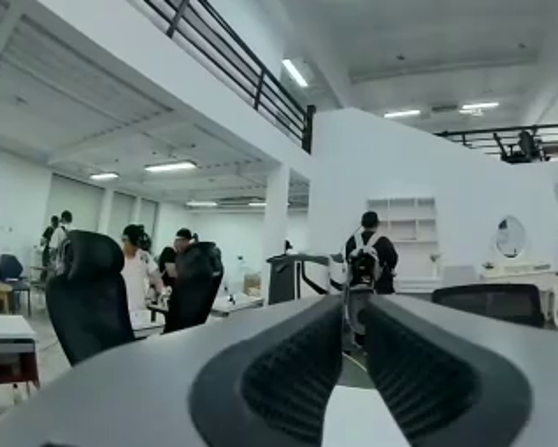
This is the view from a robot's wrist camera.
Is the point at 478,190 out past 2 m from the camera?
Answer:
yes
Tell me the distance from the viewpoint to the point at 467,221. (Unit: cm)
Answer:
309.7 cm
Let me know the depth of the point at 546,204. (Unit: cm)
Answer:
252.5 cm
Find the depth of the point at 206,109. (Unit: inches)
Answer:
99.4 in
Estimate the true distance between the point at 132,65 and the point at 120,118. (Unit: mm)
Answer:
1712 mm
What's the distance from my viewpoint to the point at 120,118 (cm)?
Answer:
322.3 cm
